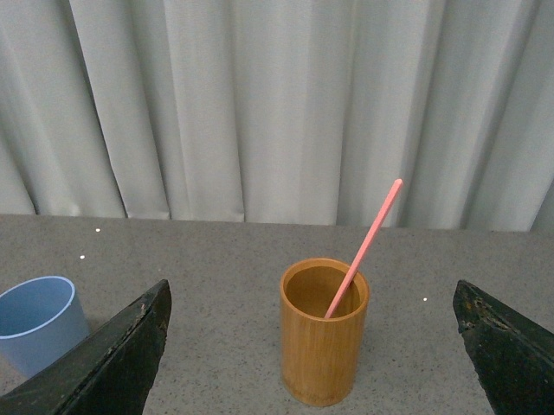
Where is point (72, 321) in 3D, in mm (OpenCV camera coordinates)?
(-208, 111, 346)

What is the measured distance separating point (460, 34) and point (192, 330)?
1.846 ft

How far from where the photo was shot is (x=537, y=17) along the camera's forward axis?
49.3 centimetres

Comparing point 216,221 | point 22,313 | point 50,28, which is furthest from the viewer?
point 216,221

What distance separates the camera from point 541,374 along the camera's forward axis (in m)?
0.071

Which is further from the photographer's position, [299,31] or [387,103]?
[387,103]

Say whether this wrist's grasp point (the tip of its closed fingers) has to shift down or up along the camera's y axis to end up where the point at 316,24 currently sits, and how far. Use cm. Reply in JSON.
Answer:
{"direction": "up", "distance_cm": 27.5}

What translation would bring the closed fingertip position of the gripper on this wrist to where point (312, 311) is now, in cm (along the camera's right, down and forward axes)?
(3.0, 8.5, 27.1)

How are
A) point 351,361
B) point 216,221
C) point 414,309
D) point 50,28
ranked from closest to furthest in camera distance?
point 351,361 < point 414,309 < point 50,28 < point 216,221

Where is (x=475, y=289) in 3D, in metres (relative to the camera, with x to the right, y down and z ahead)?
(0.053, 0.021, 0.092)

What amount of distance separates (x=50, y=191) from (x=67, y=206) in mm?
41

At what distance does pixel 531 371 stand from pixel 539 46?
2.021 ft

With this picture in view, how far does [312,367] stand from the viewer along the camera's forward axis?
12.42 inches

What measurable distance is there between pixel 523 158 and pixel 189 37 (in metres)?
0.567

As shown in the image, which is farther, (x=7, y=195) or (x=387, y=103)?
(x=7, y=195)

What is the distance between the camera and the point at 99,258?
55.5 centimetres

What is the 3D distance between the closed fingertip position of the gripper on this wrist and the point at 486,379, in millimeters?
51

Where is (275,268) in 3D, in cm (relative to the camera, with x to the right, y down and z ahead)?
(-0.3, 8.8, 53.1)

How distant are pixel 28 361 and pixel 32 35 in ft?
1.451

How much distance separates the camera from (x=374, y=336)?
42.1 cm

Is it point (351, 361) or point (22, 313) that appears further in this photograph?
point (22, 313)

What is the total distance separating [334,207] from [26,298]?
46.9 cm

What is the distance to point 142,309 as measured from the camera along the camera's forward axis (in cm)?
8.3

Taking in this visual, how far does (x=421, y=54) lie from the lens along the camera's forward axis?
0.487 m

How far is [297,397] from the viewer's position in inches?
13.81

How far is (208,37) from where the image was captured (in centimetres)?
47.3

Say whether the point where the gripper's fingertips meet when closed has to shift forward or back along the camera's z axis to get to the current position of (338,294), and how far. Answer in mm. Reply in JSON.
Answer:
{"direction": "forward", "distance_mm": 232}
